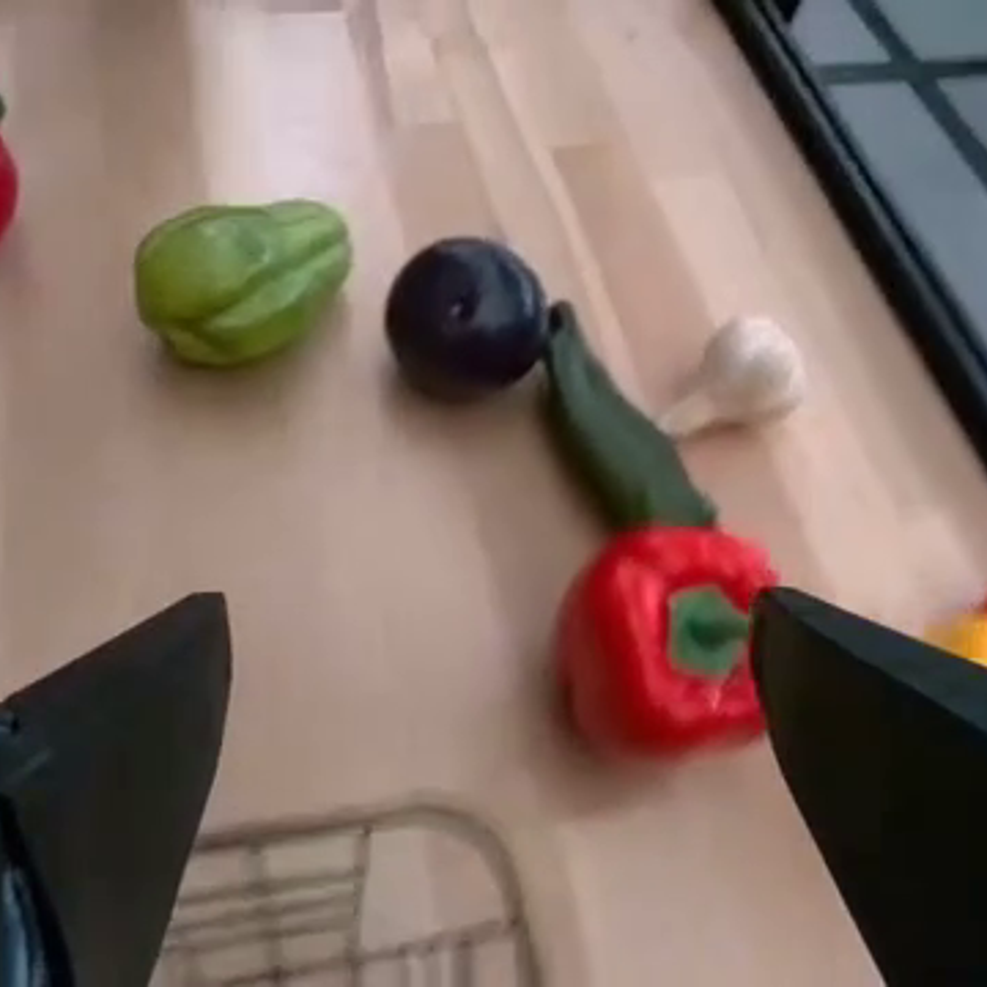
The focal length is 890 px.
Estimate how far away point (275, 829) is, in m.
0.305
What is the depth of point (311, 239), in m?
0.380
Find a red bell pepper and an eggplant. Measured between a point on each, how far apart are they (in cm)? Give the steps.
Red bell pepper: at (656, 607), depth ≈ 27.5 cm
Eggplant: at (467, 302), depth ≈ 36.1 cm
Difference across the image ≈ 12.5 cm
Depth difference = 36.1 - 27.5 = 8.6 cm
Distance = sqrt(difference across the image^2 + depth difference^2) = sqrt(12.5^2 + 8.6^2) = 15.2 cm
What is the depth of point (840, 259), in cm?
46.8
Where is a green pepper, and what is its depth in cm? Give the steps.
Pixel: (612, 442)
Edge pixels: (569, 458), (636, 412)
Size in pixels = sqrt((636 - 569)^2 + (458 - 412)^2) = 81 px
Physical size ≈ 3.4 cm
Depth = focal length * physical size / size in pixels = 890 * 3.4 / 81 = 37.4 cm
